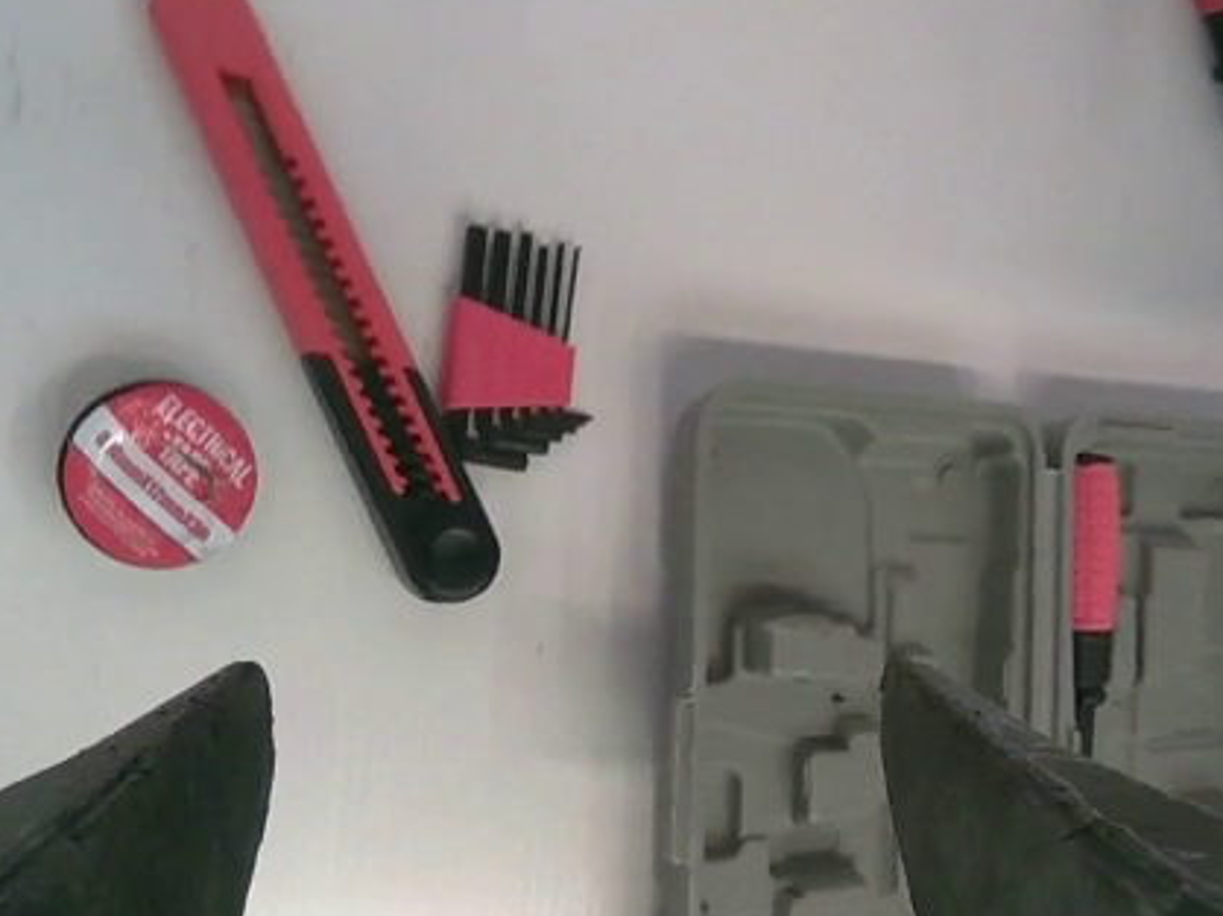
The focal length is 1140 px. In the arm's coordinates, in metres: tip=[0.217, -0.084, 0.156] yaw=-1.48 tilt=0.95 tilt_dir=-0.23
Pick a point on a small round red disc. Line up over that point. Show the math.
Small round red disc: at (156, 458)
Where the gripper would land: (342, 631)
Error right in the image ≈ -0.044 m
Error up in the image ≈ 0.041 m
Image right, in the arm's axes = (cos(yaw), sin(yaw)) = (cos(-1.48), sin(-1.48)) = (0.091, -0.996)
Image up, in the arm's axes = (-sin(yaw), cos(yaw)) = (0.996, 0.091)
Move = error right × image right + error up × image up = -0.044 × (0.091, -0.996) + 0.041 × (0.996, 0.091) = (0.037, 0.048) m
Target = tip + move = (0.217, -0.084) + (0.037, 0.048) = (0.254, -0.036) m
Distance to move = √(0.037² + 0.048²) = 0.061 m
Already lined up (within 0.02 m)? 0.061 ≥ 0.02, so no
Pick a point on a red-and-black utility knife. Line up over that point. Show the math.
Red-and-black utility knife: at (370, 387)
Where the gripper would land: (342, 631)
Error right in the image ≈ 0.003 m
Error up in the image ≈ 0.059 m
Image right, in the arm's axes = (cos(yaw), sin(yaw)) = (cos(-1.48), sin(-1.48)) = (0.091, -0.996)
Image up, in the arm's axes = (-sin(yaw), cos(yaw)) = (0.996, 0.091)
Move = error right × image right + error up × image up = 0.003 × (0.091, -0.996) + 0.059 × (0.996, 0.091) = (0.059, 0.002) m
Target = tip + move = (0.217, -0.084) + (0.059, 0.002) = (0.276, -0.082) m
Distance to move = √(0.059² + 0.002²) = 0.059 m
Already lined up (within 0.02 m)? 0.059 ≥ 0.02, so no
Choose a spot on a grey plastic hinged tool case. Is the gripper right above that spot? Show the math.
Grey plastic hinged tool case: at (852, 525)
Where the gripper would land: (342, 631)
Error right in the image ≈ 0.150 m
Error up in the image ≈ 0.028 m
Image right, in the arm's axes = (cos(yaw), sin(yaw)) = (cos(-1.48), sin(-1.48)) = (0.091, -0.996)
Image up, in the arm's axes = (-sin(yaw), cos(yaw)) = (0.996, 0.091)
Move = error right × image right + error up × image up = 0.150 × (0.091, -0.996) + 0.028 × (0.996, 0.091) = (0.042, -0.147) m
Target = tip + move = (0.217, -0.084) + (0.042, -0.147) = (0.259, -0.231) m
Distance to move = √(0.042² + (-0.147)²) = 0.153 m
Lined up (within 0.02 m)? 0.153 ≥ 0.02, so no
